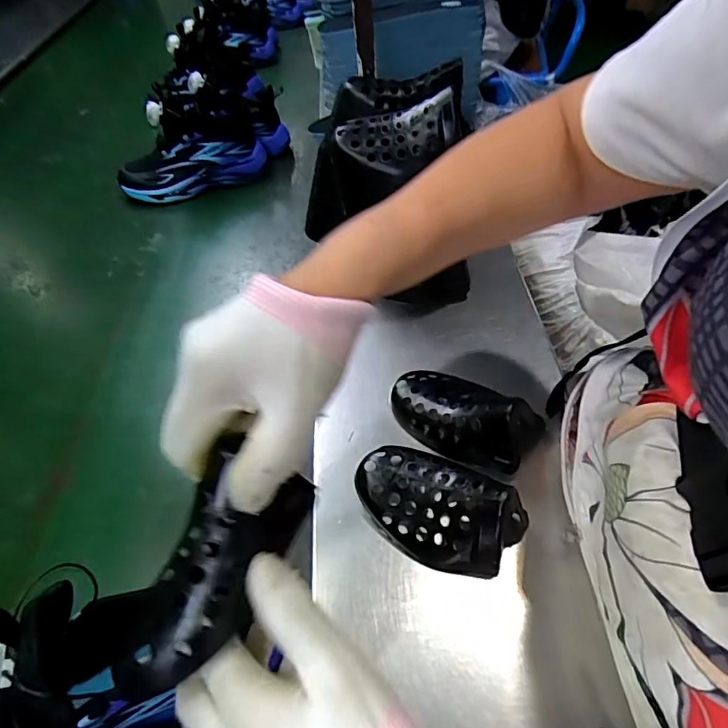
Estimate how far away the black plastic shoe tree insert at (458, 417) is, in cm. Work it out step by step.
Edge pixels: (390, 392), (535, 445)
Actual size parallel to the image plane ≈ 13.1 cm
Size in the image = √((535 - 390)² + (445 - 392)²) = 154 px
Focal length ≈ 500 px
Distance = focal length · actual size / size in the image = 500 · 13.1 / 154 = 42.5 cm
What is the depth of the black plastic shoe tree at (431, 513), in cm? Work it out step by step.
Edge pixels: (355, 471), (521, 540)
Actual size parallel to the image plane ≈ 13.4 cm
Size in the image = √((521 - 355)² + (540 - 471)²) = 180 px
Distance = focal length · actual size / size in the image = 500 · 13.4 / 180 = 37.2 cm
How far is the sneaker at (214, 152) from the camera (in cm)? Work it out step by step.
Edge pixels: (116, 178), (286, 127)
Actual size parallel to the image plane ≈ 27.3 cm
Size in the image = √((286 - 116)² + (178 - 127)²) = 177 px
Distance = focal length · actual size / size in the image = 500 · 27.3 / 177 = 77.1 cm
